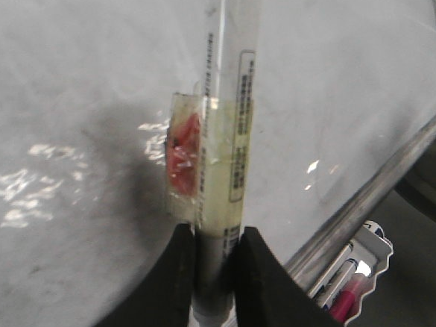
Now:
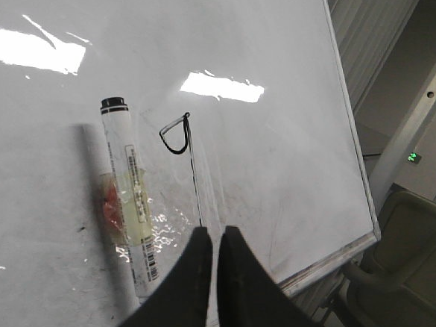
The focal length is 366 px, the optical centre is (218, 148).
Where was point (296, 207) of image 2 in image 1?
[352, 92]
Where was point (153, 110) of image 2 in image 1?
out of view
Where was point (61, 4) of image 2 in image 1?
out of view
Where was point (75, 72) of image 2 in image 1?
out of view
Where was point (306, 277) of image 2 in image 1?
[372, 192]
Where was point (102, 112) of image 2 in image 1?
out of view
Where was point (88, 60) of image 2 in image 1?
out of view
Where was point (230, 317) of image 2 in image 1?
on the gripper
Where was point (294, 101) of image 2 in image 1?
out of view
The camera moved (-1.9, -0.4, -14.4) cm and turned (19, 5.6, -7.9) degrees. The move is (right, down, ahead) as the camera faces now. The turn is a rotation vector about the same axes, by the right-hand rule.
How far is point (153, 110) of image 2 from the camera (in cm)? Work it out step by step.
Match in image 1: out of view, so can't triangulate
Depth: about 27.0 cm
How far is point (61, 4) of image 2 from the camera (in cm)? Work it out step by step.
Match in image 1: out of view, so can't triangulate
Depth: about 22.7 cm
